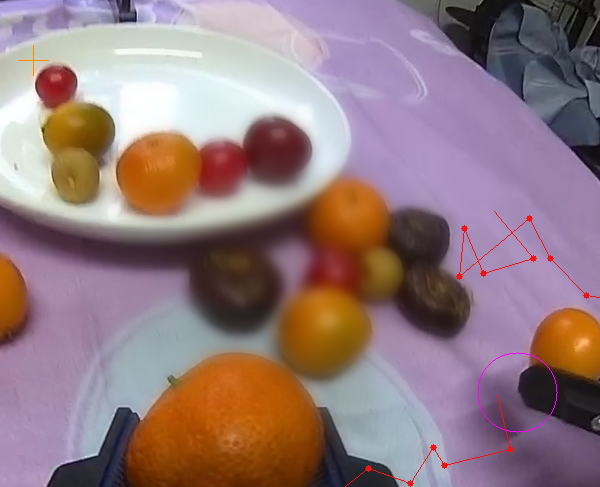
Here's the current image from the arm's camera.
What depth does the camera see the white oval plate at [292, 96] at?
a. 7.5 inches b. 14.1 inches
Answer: b
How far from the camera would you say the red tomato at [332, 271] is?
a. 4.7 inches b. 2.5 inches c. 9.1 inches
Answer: c
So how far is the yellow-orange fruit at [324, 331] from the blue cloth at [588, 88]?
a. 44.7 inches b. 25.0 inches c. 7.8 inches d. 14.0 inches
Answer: a
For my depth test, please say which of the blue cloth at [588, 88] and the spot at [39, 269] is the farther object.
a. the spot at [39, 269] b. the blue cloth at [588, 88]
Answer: b
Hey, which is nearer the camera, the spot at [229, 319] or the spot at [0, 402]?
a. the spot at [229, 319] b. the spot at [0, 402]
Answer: b
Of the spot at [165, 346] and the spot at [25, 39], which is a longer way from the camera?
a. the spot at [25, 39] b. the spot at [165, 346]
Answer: a
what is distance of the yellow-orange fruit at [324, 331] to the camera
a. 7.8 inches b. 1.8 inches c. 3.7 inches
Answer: a
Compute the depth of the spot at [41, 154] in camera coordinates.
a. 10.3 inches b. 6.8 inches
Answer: a
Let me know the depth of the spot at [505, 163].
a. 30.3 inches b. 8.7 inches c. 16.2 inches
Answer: c
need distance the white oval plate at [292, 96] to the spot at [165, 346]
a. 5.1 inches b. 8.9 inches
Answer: b
